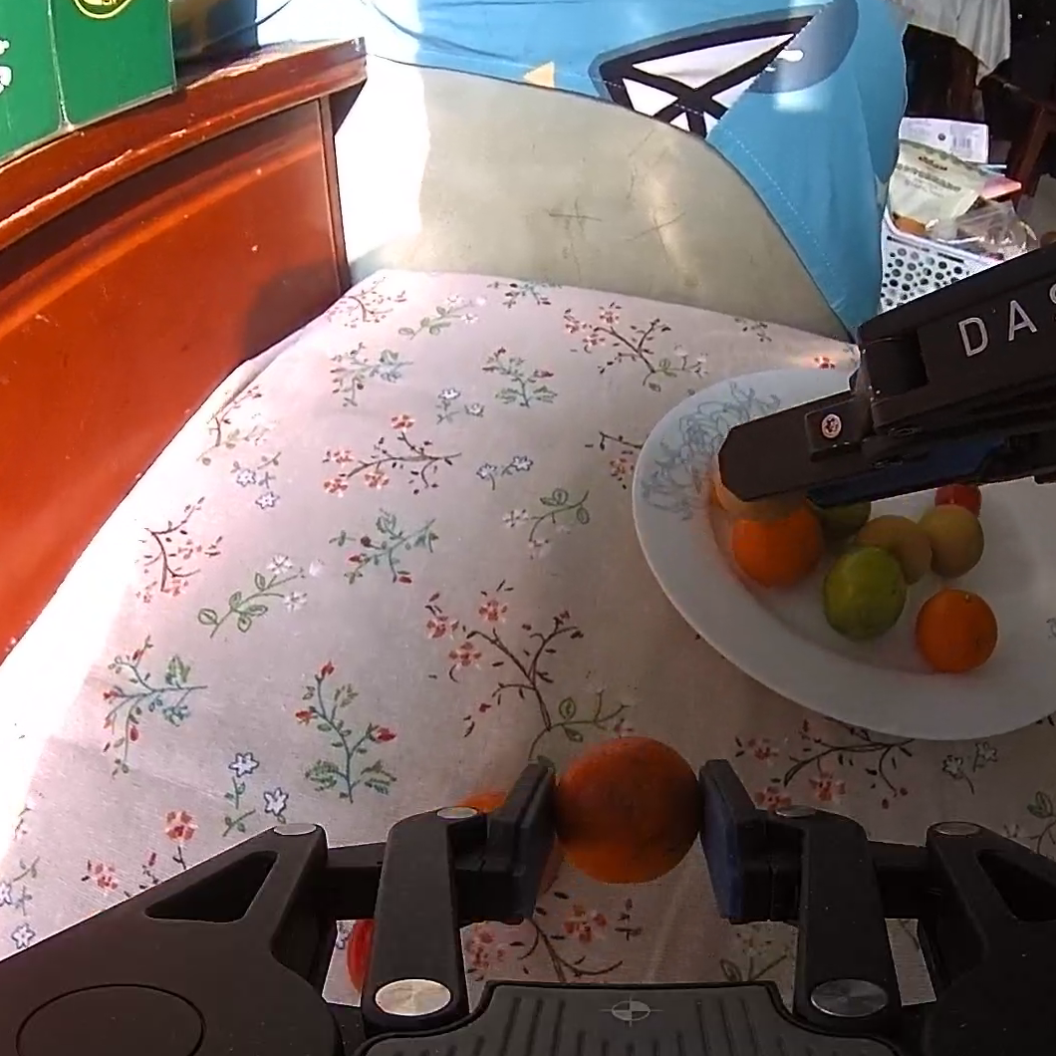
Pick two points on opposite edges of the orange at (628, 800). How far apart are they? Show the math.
Actual span ≈ 3.0 cm
Edge pixels: (628, 737), (628, 883)
Span in pixels = 883 - 737 = 146 px
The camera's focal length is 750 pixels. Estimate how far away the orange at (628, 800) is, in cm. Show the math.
Depth = focal length * actual span / span in pixels = 750 * 3.0 / 146 = 15.4 cm
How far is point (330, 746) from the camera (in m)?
0.221
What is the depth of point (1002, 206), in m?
1.019
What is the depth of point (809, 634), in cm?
25.6
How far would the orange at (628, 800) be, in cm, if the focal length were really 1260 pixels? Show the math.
Depth = focal length * actual span / span in pixels = 1260 * 3.0 / 146 = 25.9 cm
